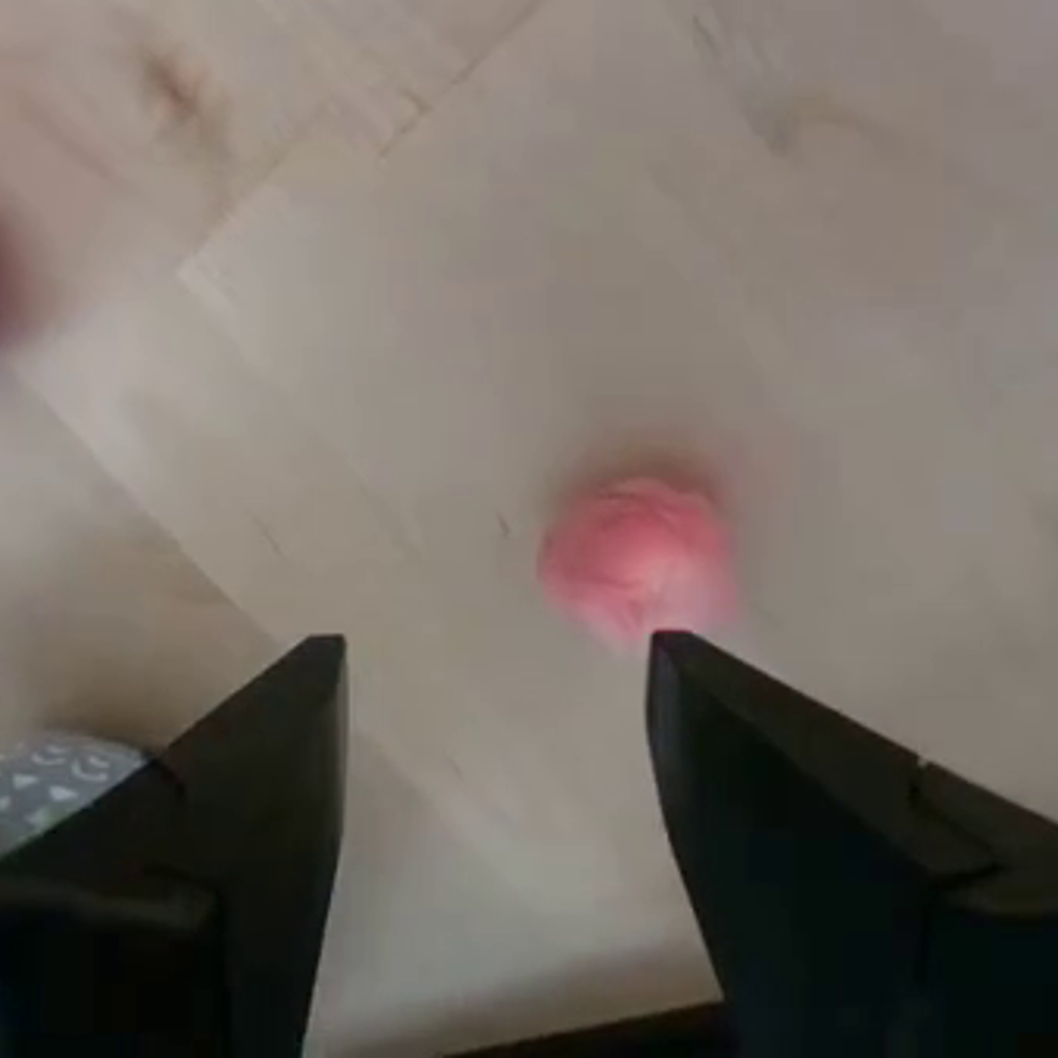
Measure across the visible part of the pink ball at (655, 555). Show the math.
Physical size: about 3.2 cm
Edge pixels: (543, 590), (728, 533)
Apparent size = sqrt((728 - 543)^2 + (590 - 533)^2) = 194 px
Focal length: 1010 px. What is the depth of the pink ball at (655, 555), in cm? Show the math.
Depth = focal length * physical size / apparent size = 1010 * 3.2 / 194 = 16.7 cm
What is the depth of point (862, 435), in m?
0.16
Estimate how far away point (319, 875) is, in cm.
8.8
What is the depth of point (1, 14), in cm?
17.0
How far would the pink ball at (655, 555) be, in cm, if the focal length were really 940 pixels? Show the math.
Depth = focal length * physical size / apparent size = 940 * 3.2 / 194 = 15.5 cm
